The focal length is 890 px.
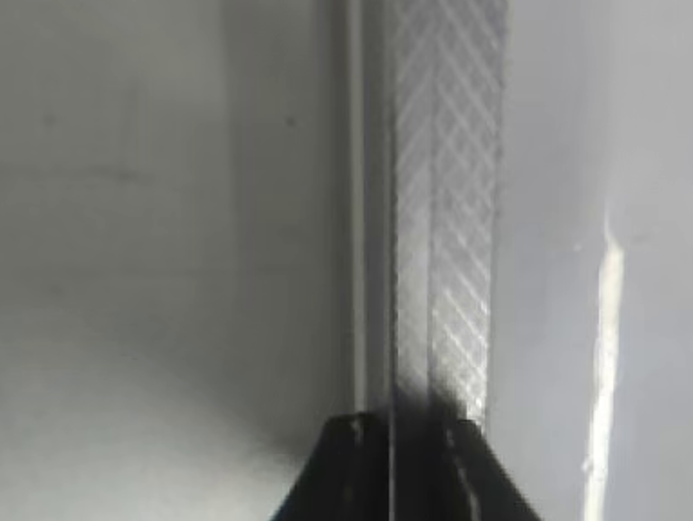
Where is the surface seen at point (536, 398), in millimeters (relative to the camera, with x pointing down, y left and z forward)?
(21, -29, 135)

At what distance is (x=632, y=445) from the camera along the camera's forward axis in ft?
0.474

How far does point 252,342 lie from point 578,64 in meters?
0.058

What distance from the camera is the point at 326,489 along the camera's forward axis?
96 mm

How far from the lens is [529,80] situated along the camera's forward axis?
11.8 cm

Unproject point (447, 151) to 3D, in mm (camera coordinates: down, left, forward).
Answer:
(-14, -13, 113)

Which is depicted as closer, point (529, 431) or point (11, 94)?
point (11, 94)

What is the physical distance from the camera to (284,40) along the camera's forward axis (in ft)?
0.356

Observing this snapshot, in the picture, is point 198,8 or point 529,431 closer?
point 198,8

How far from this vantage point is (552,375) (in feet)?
0.442

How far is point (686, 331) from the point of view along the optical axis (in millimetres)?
141

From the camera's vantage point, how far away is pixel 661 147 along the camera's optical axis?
0.420 ft

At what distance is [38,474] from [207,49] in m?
0.056

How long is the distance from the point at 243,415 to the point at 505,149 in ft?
0.167

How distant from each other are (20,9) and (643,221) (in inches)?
3.49

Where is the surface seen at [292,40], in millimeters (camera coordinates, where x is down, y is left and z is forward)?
(-27, 7, 109)

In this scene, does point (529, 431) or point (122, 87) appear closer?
point (122, 87)

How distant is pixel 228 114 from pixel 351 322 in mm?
34

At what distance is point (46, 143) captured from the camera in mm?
102

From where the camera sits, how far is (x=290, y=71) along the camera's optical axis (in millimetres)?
110
